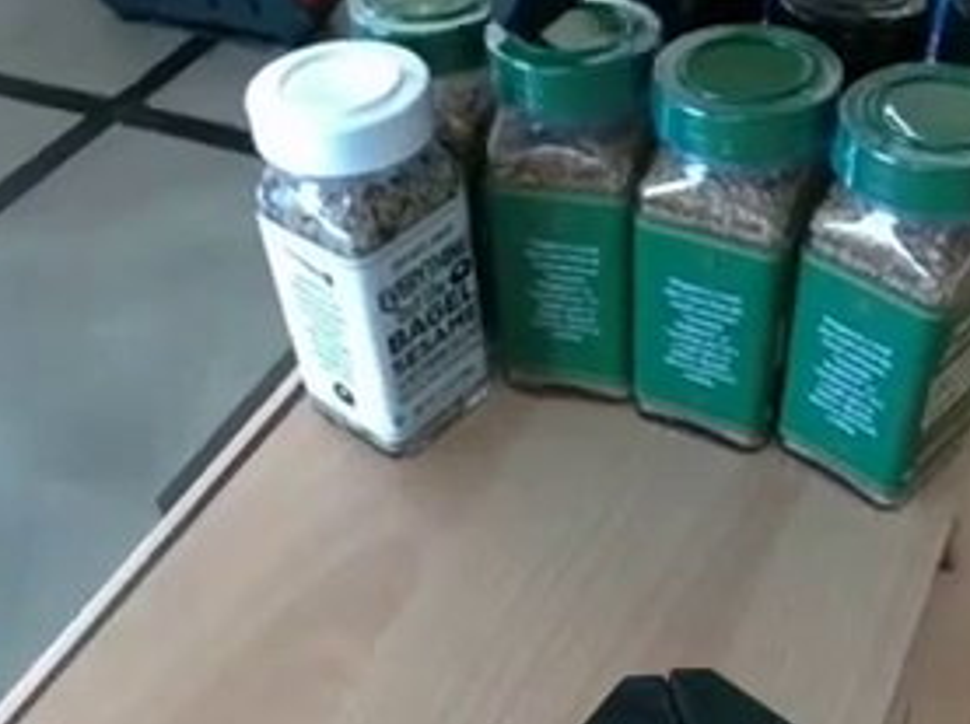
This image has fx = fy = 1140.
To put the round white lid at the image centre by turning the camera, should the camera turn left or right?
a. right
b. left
b

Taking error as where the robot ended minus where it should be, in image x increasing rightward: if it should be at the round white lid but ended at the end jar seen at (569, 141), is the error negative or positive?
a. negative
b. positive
b

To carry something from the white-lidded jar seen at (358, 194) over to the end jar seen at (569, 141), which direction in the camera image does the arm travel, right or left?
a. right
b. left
a

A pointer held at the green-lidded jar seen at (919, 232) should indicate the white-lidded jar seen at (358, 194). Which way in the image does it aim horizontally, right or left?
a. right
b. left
b

